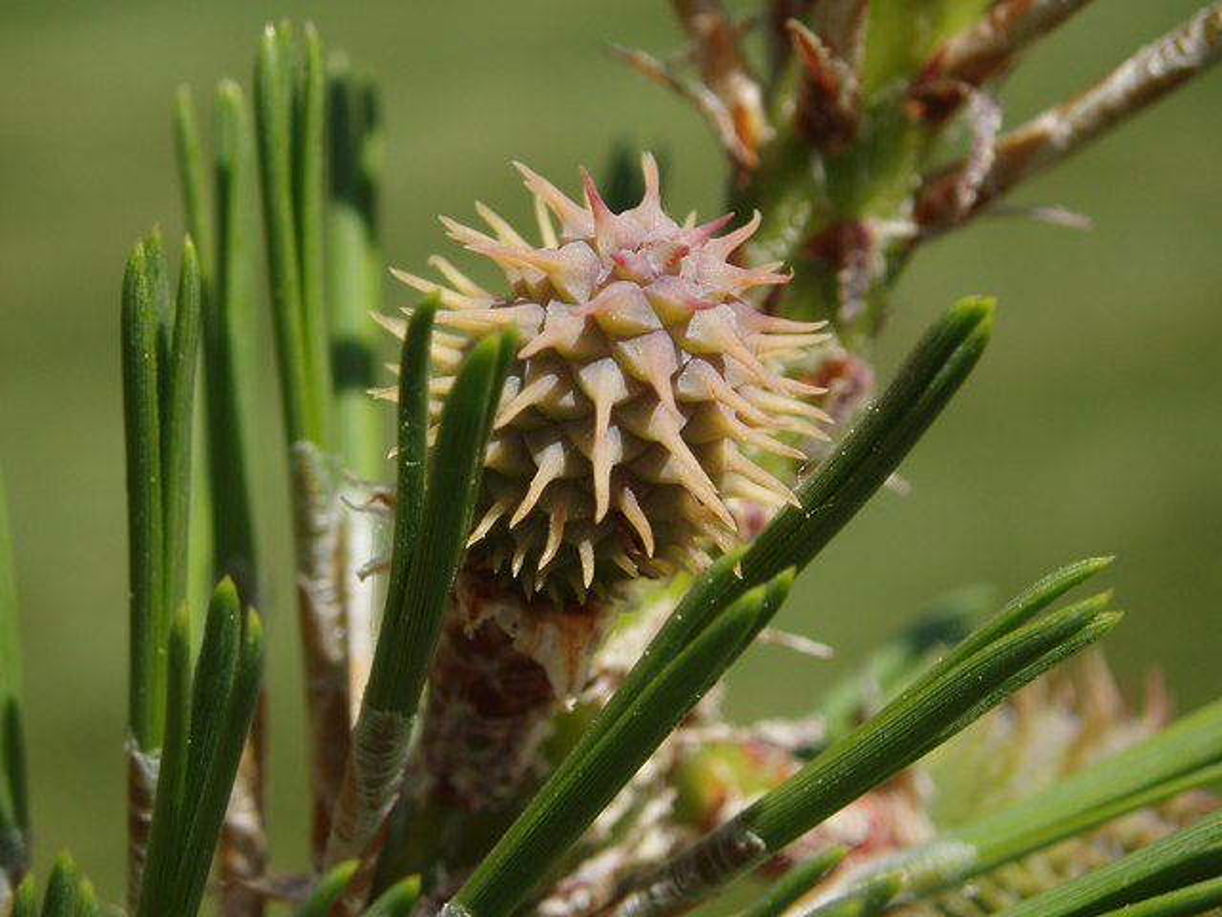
Question: How much is the width of the spiky pine cone at 619,392?
Answer: 0.016 meters

Question: Distance of the spiky pine cone at 619,392 from the lens?
[a] 0.097 meters
[b] 0.054 meters
Answer: b

